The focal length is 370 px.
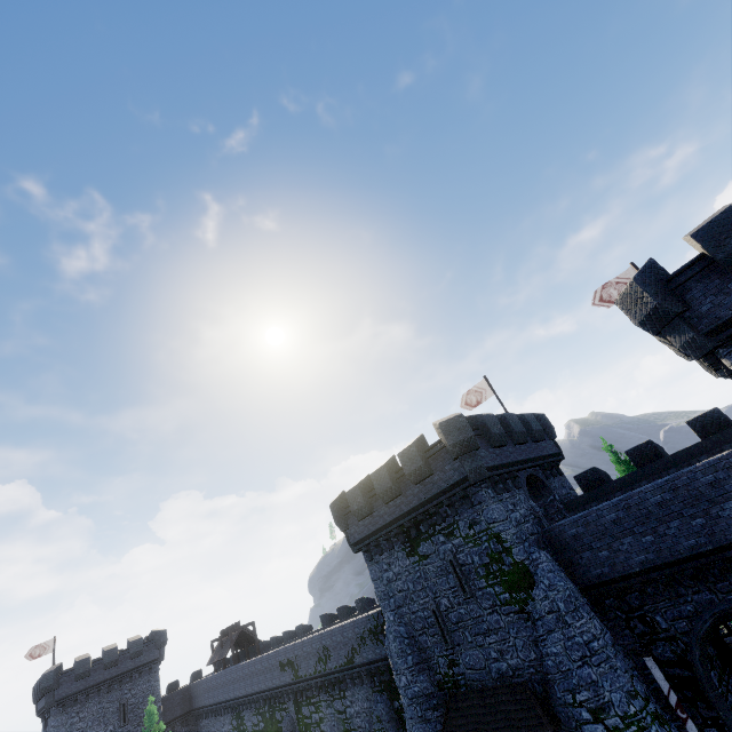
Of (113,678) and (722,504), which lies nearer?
(722,504)

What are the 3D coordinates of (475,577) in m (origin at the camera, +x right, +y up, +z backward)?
(5.07, -9.79, -16.98)

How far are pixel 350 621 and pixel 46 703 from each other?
37351 millimetres

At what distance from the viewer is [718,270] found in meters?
11.5

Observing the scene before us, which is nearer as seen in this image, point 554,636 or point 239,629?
point 554,636

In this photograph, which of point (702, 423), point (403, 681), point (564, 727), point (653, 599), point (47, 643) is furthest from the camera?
point (47, 643)

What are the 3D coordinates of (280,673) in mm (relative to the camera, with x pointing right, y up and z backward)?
(-7472, -26929, -32094)

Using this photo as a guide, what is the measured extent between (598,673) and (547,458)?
1094 centimetres

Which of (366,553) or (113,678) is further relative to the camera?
(113,678)

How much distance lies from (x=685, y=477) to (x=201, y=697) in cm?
5562

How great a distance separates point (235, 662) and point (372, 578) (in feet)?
102

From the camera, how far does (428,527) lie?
1889 centimetres

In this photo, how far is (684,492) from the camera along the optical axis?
46.1 feet

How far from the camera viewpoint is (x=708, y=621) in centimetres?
1345

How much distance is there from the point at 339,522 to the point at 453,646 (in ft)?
28.9

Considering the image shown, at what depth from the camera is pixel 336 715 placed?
27281 mm

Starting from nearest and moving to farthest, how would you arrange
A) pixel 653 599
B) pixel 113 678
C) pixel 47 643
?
1. pixel 653 599
2. pixel 113 678
3. pixel 47 643

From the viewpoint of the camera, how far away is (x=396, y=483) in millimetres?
20078

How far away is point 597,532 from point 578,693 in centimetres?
588

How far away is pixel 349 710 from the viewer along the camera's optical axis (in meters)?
26.4

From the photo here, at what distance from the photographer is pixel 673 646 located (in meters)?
14.3

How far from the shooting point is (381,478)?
2044 cm

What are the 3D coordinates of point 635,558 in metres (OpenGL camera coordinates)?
(11.01, -7.88, -14.96)
